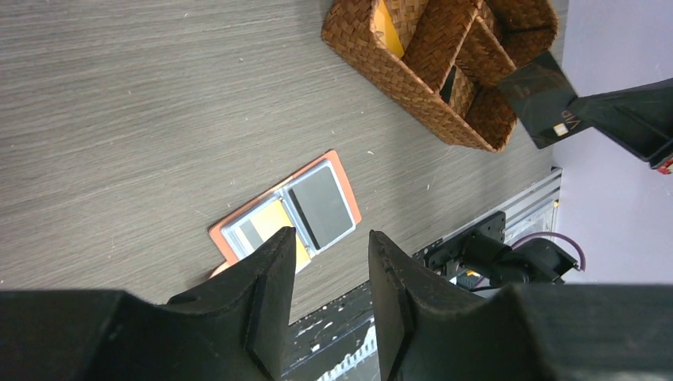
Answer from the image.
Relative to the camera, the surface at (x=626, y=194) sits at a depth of 25 in.
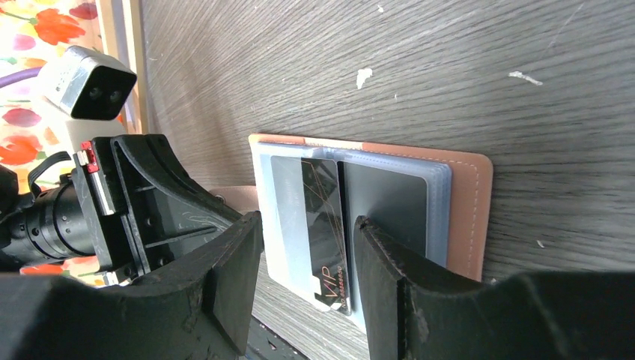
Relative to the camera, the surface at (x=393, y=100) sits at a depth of 5 in.
